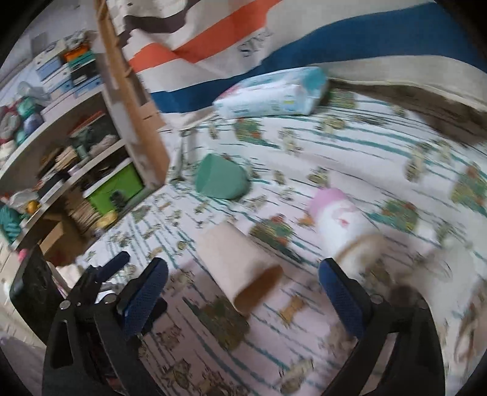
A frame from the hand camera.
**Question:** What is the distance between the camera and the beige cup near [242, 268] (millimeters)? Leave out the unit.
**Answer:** 184

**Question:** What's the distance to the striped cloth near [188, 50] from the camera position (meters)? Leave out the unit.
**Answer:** 0.296

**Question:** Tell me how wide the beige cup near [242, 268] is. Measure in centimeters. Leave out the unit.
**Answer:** 6.3

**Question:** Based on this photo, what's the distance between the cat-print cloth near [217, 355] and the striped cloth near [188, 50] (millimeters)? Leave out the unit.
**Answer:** 549

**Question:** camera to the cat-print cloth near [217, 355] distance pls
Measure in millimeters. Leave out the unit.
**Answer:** 170

